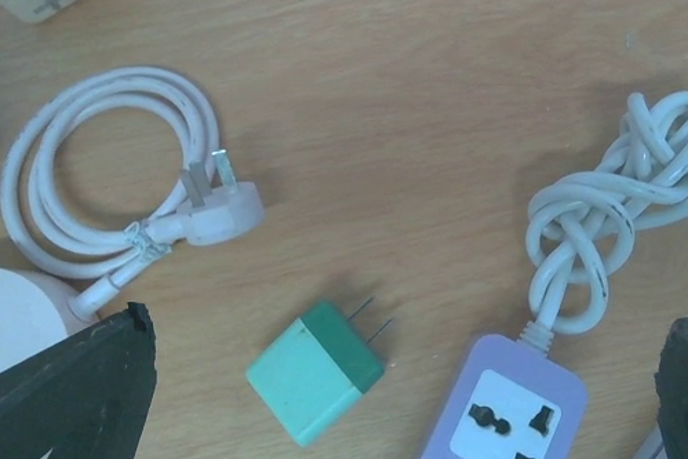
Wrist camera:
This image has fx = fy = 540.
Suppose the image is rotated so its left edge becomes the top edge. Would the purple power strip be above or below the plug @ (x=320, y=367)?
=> below
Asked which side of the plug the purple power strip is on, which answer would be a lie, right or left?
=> left
